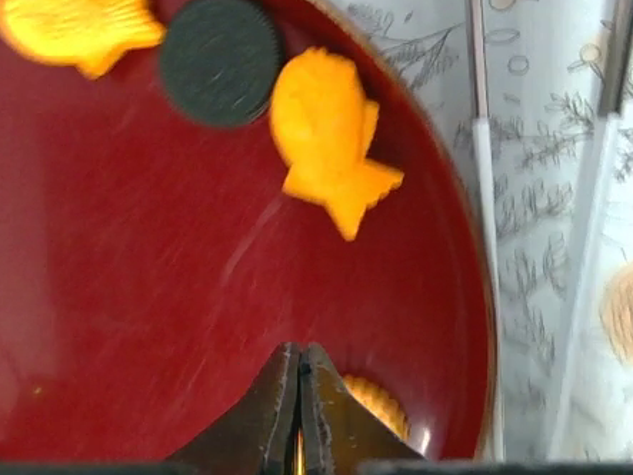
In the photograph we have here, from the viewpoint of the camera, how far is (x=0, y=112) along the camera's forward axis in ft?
0.837

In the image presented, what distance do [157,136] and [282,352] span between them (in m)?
0.136

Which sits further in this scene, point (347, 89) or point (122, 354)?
point (122, 354)

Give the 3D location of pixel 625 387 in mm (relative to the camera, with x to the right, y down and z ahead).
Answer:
(110, 53, 219)

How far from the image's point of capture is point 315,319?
0.238 m

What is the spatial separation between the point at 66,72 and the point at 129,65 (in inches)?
1.08

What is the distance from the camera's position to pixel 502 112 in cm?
21.8

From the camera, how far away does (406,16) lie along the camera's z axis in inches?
8.70

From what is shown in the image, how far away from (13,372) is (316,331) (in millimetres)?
140

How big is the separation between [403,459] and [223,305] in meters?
0.174

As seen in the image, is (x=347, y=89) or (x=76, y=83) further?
(x=76, y=83)

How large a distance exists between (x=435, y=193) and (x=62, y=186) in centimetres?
15.0

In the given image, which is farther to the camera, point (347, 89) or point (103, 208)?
point (103, 208)

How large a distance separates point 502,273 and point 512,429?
5.9 centimetres

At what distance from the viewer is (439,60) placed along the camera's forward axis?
0.724 feet

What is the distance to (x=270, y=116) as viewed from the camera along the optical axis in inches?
9.17

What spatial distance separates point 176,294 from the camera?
248 millimetres

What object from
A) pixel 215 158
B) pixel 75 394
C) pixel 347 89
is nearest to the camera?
pixel 347 89

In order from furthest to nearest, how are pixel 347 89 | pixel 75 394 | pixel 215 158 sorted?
pixel 75 394 → pixel 215 158 → pixel 347 89

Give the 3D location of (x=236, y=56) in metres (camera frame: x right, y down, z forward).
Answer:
(-0.028, -0.063, 0.219)

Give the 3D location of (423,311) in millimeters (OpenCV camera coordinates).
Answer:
(39, 28, 229)

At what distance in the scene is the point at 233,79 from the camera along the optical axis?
220 mm

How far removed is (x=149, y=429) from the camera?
25.6 cm
